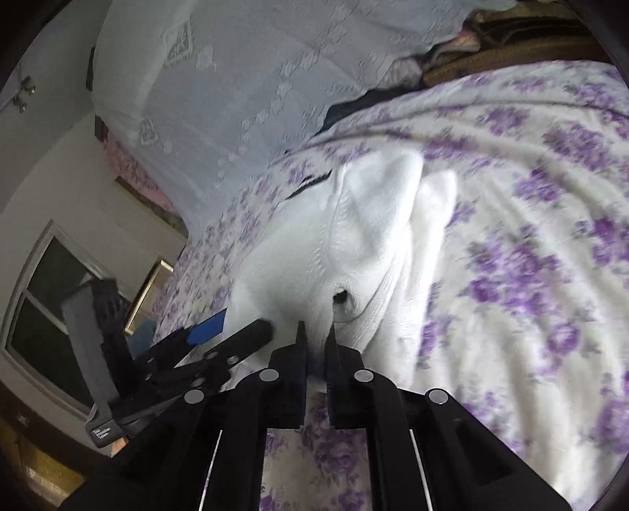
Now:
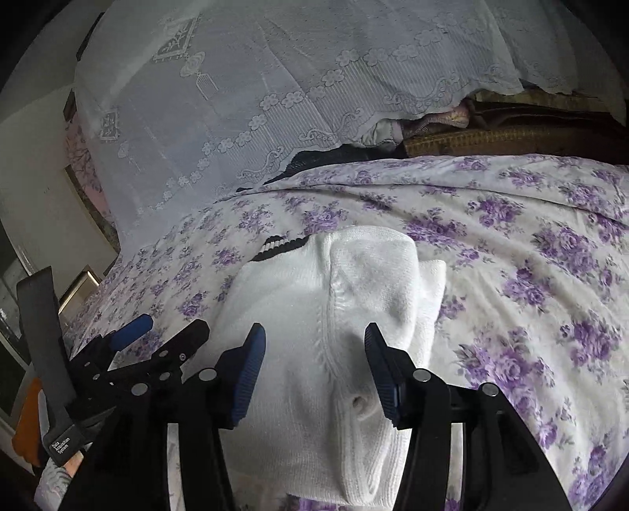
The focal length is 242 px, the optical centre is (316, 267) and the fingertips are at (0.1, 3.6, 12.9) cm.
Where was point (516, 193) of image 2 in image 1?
[522, 99]
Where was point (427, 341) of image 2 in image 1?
[435, 242]
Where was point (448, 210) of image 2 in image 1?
[460, 127]
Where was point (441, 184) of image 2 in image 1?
[451, 104]
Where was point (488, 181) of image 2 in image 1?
[492, 92]
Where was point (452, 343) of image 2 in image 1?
[463, 242]
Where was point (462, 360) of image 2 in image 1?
[472, 256]
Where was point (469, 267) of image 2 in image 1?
[480, 174]
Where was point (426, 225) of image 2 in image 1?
[442, 144]
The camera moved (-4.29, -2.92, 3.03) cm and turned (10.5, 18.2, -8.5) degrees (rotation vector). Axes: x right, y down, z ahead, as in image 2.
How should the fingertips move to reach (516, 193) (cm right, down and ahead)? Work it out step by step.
In image 1: (522, 99)
Lens distortion: too large to triangulate
Depth by eye ≈ 18.5 cm
Right of the camera ≈ 21.7 cm
Down from the camera ≈ -8.0 cm
From the fingertips = (right, down, depth) - fingertips = (21.7, -8.0, 18.5) - (0.1, 3.6, 12.9) = (21.6, -11.6, 5.6) cm
Would the fingertips close on that exact spot? no
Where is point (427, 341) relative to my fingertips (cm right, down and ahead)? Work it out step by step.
In image 1: (435, 242)
Lens distortion: large, but it mostly cancels out here
With the camera's turn undone = (435, 242) rotated by (-10.5, -18.2, 8.5) degrees = (349, 298)
Parallax in x = 349 - 427 = -78 px
Pixels from centre = 349 - 316 = 33 px
Depth = (focal length · move right - pixels from centre · move ahead) / parallax = (242 · (-4.29) - 33 · 3.03) / (-78) = (-1038.18 - 99.99) / (-78) = -1138.17 / (-78) = 14.6 cm
Right of the camera ≈ 7.5 cm
Down from the camera ≈ 5.0 cm
From the fingertips = (right, down, depth) - fingertips = (7.5, 5.0, 14.6) - (0.1, 3.6, 12.9) = (7.4, 1.4, 1.7) cm
Would the fingertips close on that exact spot? no
